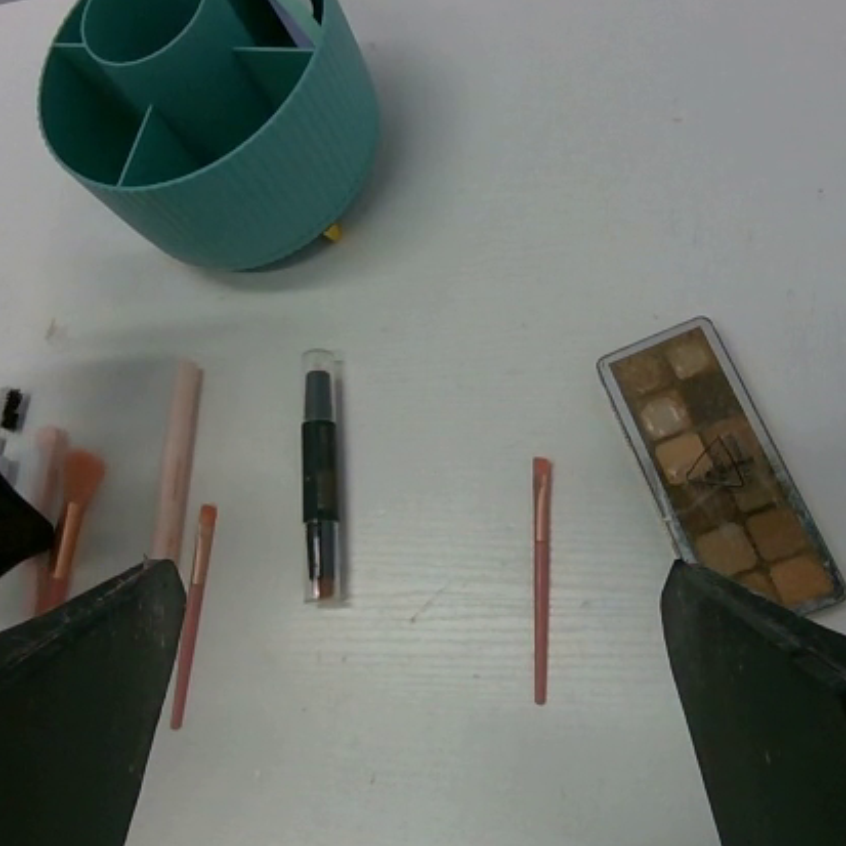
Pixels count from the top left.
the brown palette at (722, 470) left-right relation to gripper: right
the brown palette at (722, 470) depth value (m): 0.327
